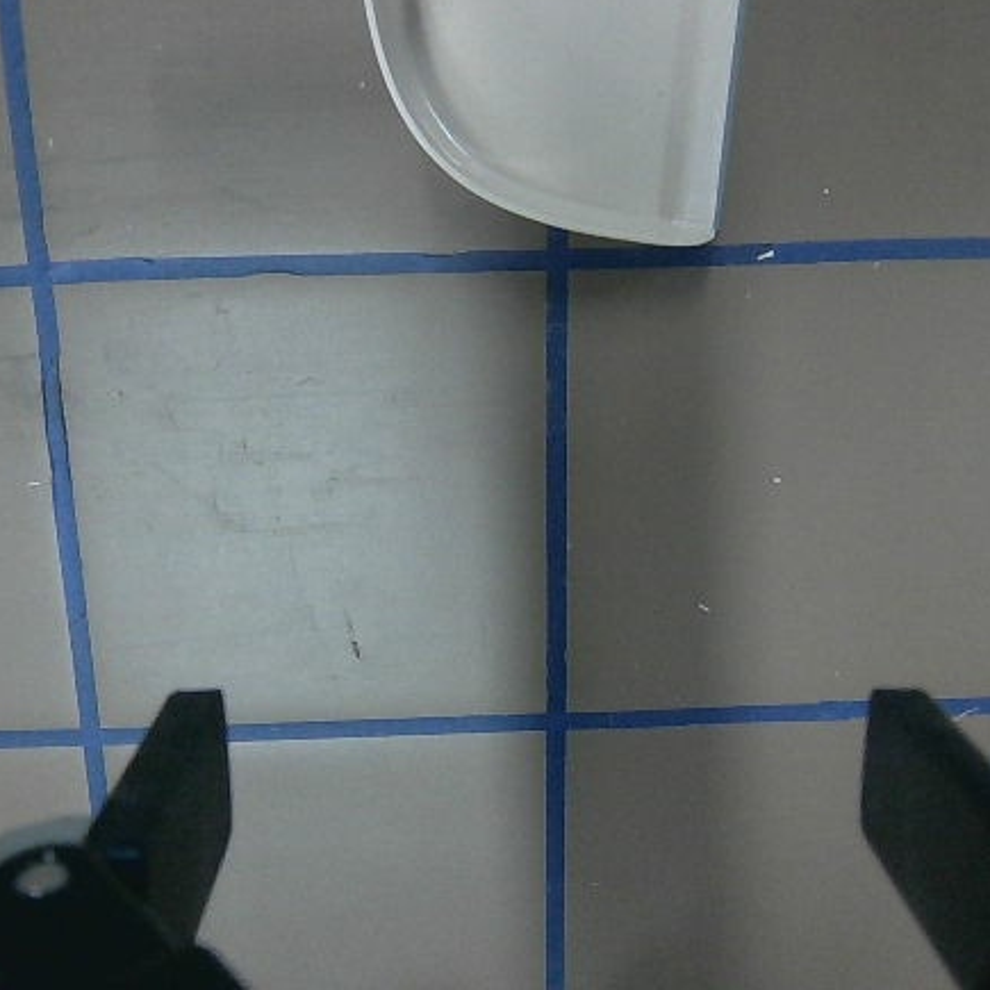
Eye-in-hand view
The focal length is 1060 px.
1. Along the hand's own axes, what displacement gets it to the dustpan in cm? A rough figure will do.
2 to the right / 15 up / 35 forward
